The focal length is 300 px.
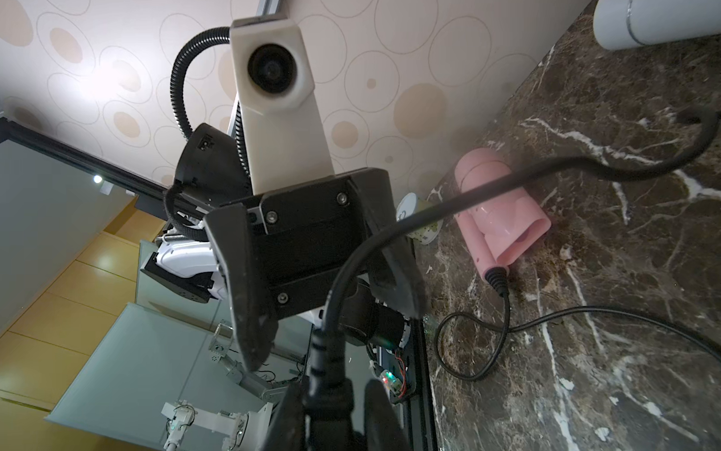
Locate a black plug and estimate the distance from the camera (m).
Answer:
(328,400), 0.078 m

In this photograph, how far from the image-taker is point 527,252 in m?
0.372

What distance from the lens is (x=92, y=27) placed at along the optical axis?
20.54 inches

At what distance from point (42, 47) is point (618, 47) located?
940 mm

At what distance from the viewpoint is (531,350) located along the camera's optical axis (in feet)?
1.061

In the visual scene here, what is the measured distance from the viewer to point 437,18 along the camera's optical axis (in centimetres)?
50.9

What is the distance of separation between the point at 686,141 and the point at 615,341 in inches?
6.62

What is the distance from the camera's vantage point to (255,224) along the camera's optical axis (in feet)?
0.525

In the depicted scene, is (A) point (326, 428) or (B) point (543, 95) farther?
(B) point (543, 95)

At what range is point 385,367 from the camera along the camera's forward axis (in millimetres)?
504

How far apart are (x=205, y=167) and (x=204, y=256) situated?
16.9 cm

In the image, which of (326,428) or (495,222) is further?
(495,222)

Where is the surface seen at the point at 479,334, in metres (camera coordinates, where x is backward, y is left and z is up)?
(-0.388, -0.147, -0.127)

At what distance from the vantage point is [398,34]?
522 mm

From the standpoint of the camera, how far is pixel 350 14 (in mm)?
502

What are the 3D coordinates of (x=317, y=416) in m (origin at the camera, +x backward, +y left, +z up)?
(-0.074, 0.011, -0.045)

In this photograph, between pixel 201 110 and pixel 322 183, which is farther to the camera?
pixel 201 110

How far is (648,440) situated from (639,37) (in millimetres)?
325
